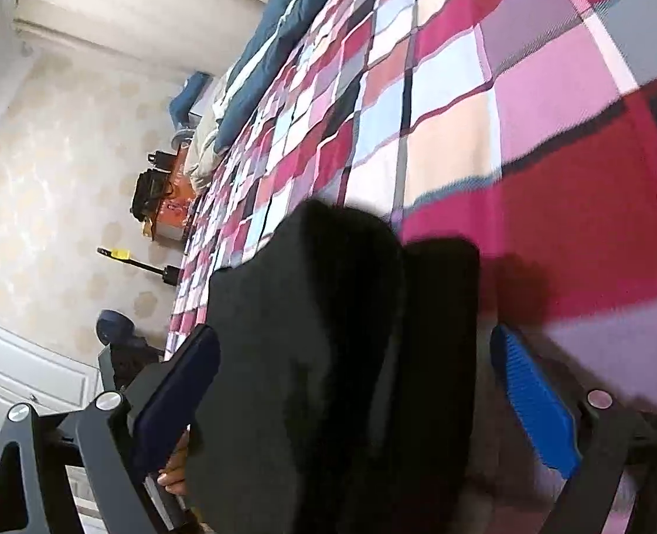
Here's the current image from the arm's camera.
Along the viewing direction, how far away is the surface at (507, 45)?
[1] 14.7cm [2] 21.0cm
[1]
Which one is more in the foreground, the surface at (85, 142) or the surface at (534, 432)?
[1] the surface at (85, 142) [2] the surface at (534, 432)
[2]
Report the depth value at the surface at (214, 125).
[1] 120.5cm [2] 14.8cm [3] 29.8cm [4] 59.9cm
[1]
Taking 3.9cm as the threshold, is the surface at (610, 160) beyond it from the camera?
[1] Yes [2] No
[1]
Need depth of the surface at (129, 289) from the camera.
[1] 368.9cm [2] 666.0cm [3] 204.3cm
[3]
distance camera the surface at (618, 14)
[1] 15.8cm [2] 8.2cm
[2]
